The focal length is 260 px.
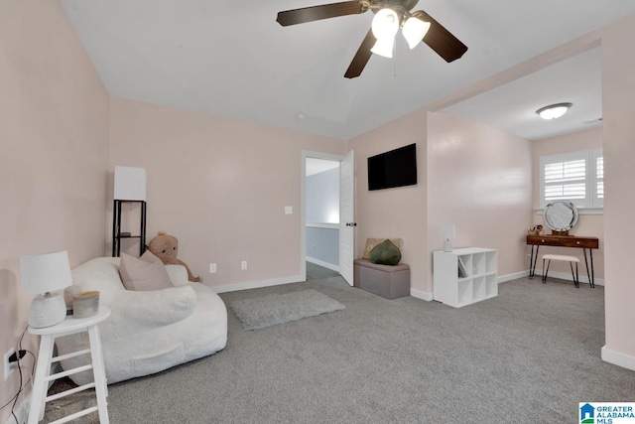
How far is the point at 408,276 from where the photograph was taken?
11.6 ft

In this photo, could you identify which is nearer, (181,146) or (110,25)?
(110,25)

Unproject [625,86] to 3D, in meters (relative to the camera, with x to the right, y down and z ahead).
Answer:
(2.16, -0.88, 1.85)

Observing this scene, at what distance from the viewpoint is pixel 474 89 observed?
2844 millimetres

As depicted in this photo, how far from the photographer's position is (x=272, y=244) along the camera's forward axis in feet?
13.3

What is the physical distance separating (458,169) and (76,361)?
431 cm

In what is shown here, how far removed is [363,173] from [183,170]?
2.75 metres

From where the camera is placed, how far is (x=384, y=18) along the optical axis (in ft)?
4.89

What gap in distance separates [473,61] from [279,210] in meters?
2.99

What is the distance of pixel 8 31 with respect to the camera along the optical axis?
127cm

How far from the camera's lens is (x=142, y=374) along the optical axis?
5.54 ft

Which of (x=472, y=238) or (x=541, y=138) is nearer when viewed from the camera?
(x=472, y=238)

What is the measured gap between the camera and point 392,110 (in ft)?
11.6

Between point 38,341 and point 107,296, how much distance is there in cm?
40

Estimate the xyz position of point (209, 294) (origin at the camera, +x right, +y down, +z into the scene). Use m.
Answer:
(-0.95, 0.72, 2.32)

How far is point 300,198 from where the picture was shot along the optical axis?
14.1ft

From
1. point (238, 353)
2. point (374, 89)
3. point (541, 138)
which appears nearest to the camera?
point (238, 353)

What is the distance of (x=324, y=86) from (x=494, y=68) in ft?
5.57

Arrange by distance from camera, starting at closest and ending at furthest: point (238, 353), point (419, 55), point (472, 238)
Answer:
point (238, 353) < point (419, 55) < point (472, 238)

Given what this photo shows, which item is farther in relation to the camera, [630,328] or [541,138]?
[541,138]

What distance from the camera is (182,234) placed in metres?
3.42

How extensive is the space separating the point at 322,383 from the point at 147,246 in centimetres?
259

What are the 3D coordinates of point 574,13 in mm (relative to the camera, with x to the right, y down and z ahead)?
(1836, -1415, 1882)
